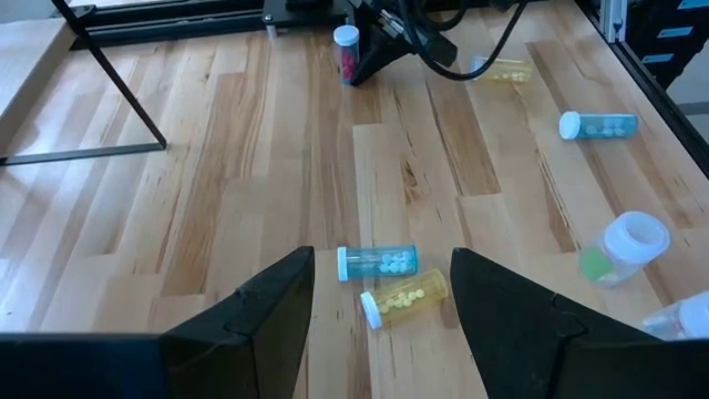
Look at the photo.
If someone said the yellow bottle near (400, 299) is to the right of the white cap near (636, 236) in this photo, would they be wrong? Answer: yes
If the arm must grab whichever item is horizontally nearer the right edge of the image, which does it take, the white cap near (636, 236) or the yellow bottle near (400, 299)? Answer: the white cap
